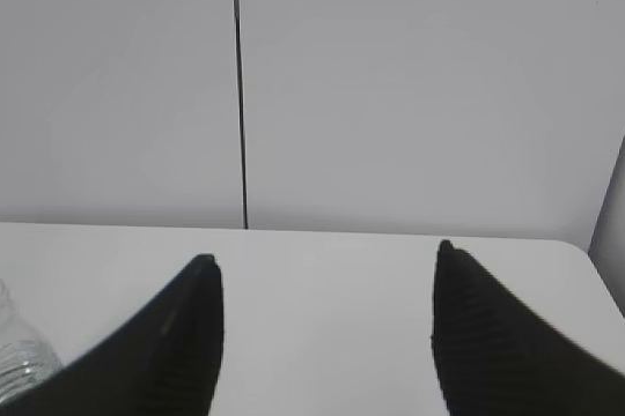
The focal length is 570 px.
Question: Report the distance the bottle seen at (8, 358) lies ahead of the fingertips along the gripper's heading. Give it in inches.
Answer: 7.7 inches.

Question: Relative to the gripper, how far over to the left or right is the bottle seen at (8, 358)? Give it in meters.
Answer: Left 0.207 meters.

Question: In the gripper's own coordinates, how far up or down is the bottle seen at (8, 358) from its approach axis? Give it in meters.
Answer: Down 0.199 meters.

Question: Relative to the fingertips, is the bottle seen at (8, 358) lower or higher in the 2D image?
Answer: Lower.

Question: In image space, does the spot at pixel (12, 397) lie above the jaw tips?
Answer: No.

